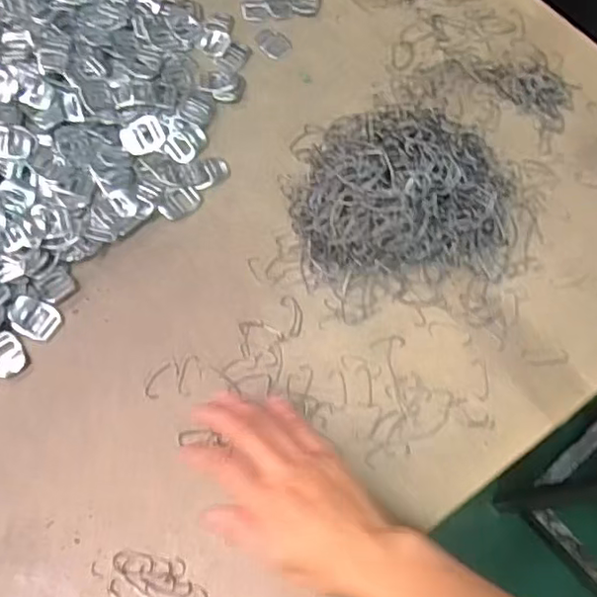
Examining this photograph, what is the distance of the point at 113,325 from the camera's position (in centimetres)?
51.5

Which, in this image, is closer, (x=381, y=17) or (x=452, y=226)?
(x=452, y=226)

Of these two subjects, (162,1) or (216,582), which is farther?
(162,1)

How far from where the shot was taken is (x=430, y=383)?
497mm

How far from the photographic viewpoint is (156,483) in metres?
0.46

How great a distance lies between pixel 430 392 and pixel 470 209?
6.16 inches

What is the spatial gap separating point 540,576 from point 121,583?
1.04m

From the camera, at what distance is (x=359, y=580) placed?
0.34 m

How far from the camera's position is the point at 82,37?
60.4 cm

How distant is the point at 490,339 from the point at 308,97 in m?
0.30

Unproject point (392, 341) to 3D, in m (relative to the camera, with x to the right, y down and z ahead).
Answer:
(0.079, 0.036, 0.511)

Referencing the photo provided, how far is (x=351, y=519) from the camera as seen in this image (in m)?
0.35

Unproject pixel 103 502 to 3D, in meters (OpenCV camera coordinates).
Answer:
(-0.146, 0.153, 0.456)

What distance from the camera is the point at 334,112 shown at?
1.983 feet

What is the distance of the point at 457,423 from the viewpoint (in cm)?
48.6

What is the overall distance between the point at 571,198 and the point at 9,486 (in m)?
0.54

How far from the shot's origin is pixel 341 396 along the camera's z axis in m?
0.49

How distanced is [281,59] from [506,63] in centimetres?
23.1

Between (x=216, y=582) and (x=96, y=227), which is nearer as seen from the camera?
(x=216, y=582)

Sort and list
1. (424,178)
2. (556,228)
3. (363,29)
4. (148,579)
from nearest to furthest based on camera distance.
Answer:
(148,579)
(424,178)
(556,228)
(363,29)

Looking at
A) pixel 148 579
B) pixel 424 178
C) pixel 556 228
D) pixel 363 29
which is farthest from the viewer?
pixel 363 29

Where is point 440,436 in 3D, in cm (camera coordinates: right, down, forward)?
(11.2, 10.9, 48.2)

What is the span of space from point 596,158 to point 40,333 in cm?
53.5
